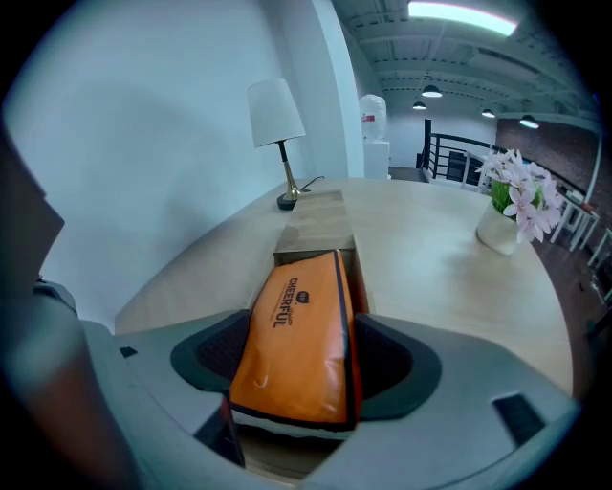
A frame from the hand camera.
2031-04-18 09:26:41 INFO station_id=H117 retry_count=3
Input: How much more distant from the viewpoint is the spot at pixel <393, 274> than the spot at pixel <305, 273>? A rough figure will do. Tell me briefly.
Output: About 0.09 m.
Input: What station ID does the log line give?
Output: H117
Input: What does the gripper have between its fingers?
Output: An orange packet with dark edges.
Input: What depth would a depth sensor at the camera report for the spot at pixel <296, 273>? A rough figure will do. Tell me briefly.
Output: 0.12 m, roughly.
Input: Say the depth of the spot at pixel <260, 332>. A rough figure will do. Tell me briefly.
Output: It's roughly 0.08 m from the lens.
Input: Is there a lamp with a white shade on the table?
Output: Yes, there is.
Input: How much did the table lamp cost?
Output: I can't tell the lamp's price from a photo.
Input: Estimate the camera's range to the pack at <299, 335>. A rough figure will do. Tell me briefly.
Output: 0.07 m, roughly.
